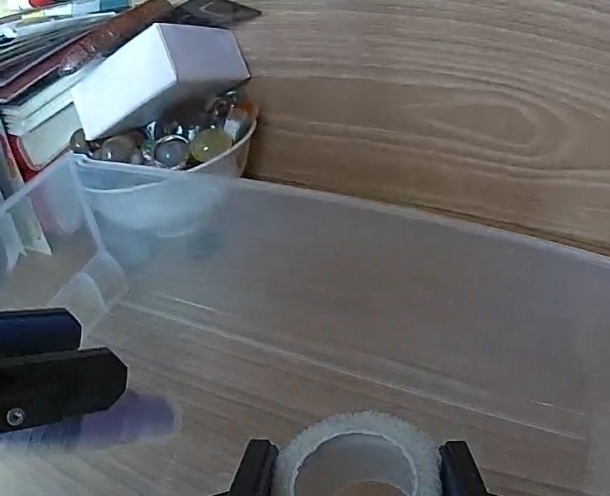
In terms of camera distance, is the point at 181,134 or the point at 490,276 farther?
the point at 181,134

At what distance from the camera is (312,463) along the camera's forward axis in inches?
4.22

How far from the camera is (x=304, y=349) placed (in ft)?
0.698

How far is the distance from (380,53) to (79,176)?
16.2 cm

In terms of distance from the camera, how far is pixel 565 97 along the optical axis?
22.4 cm

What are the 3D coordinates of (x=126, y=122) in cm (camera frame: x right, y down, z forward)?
(-9.6, -6.9, 25.7)

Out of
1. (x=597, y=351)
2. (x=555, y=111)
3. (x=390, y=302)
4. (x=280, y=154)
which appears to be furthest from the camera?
(x=280, y=154)

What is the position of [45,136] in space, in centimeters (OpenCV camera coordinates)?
(-15.0, -6.9, 26.5)

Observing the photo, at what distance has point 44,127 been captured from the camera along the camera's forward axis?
26.0 cm

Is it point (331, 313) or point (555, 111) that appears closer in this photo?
point (331, 313)

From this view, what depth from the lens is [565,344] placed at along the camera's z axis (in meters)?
0.155

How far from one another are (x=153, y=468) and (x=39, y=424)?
7.6 cm

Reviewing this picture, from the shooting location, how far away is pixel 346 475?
0.375 feet

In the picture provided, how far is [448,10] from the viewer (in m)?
0.226

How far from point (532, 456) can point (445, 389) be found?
0.044 meters

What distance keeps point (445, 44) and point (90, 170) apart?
17.9 cm

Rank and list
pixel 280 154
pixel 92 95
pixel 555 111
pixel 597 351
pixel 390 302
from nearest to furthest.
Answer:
pixel 597 351, pixel 390 302, pixel 555 111, pixel 92 95, pixel 280 154

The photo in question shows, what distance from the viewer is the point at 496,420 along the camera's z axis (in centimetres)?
17.5

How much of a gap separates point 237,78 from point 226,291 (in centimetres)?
13.1

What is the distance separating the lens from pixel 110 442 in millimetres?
185

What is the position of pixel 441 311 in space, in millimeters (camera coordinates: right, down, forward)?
(48, 22, 174)

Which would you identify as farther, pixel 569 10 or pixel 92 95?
pixel 92 95

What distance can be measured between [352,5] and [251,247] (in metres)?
0.143
